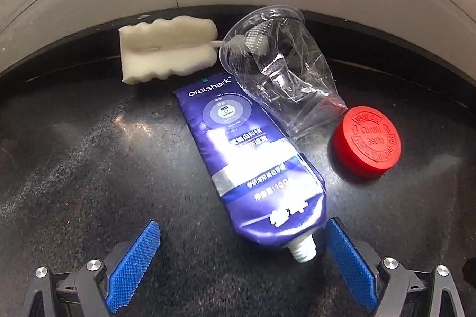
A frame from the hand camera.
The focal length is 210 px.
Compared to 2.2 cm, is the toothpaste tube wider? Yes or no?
Yes

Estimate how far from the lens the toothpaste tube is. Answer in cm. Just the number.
10.6

